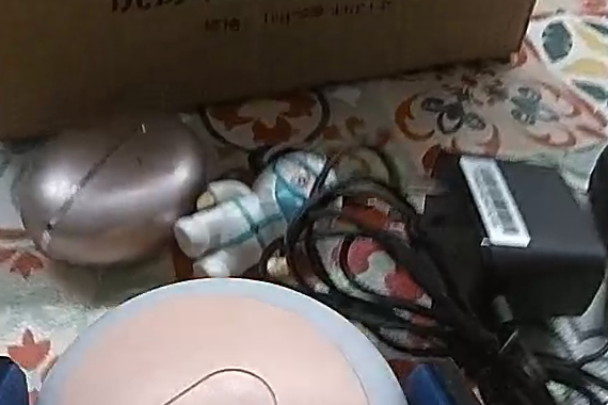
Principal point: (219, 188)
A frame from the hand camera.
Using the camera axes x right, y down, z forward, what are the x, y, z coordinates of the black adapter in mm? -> (85, 8, 165)
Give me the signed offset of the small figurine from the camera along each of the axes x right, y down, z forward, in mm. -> (13, 0, 186)
